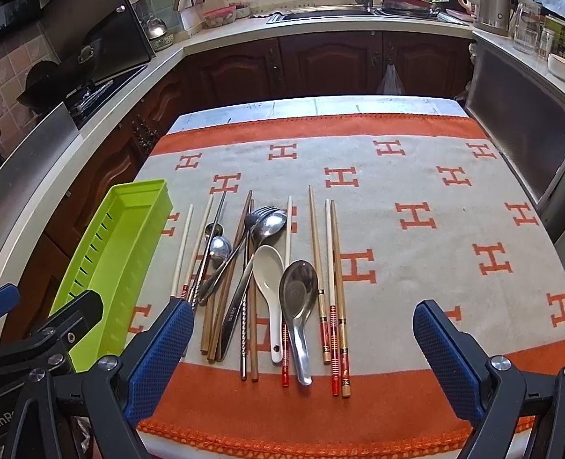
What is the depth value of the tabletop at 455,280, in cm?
27.3
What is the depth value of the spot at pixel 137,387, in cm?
6.9
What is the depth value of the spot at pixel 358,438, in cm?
19.4
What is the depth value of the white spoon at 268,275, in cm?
31.0
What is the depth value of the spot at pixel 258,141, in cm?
49.8
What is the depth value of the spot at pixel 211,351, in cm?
26.6
